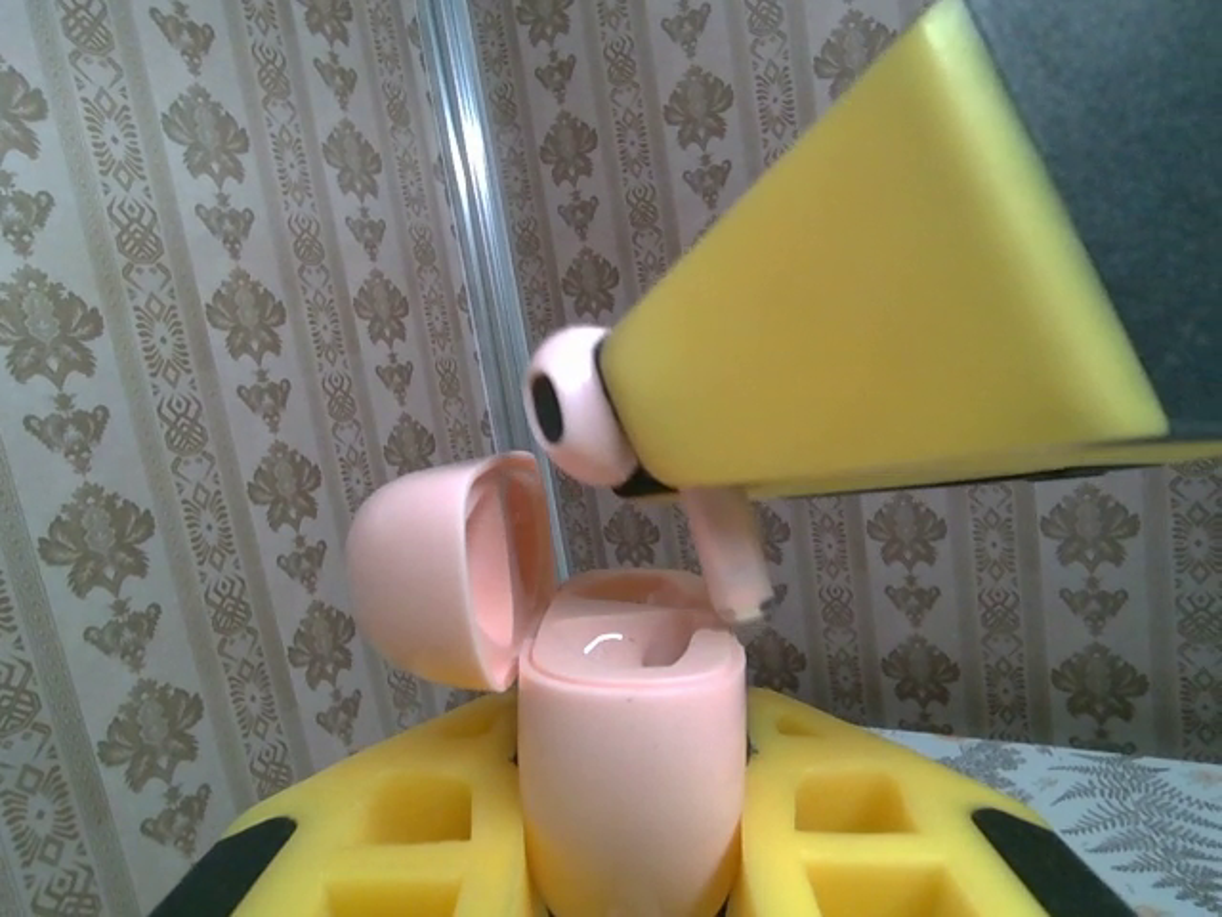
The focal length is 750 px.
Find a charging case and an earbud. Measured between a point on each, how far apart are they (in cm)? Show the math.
Charging case: pixel (631, 767), depth ≈ 5.7 cm
Earbud: pixel (583, 405), depth ≈ 6.4 cm
Gap across the image ≈ 2.8 cm
Depth gap = 6.4 − 5.7 = 0.7 cm
Total distance = √(gap across the image² + depth gap²) = √(2.8² + 0.7²) = 2.9 cm
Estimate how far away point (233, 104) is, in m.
0.574
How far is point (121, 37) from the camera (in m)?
0.505
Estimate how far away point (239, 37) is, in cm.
58.3
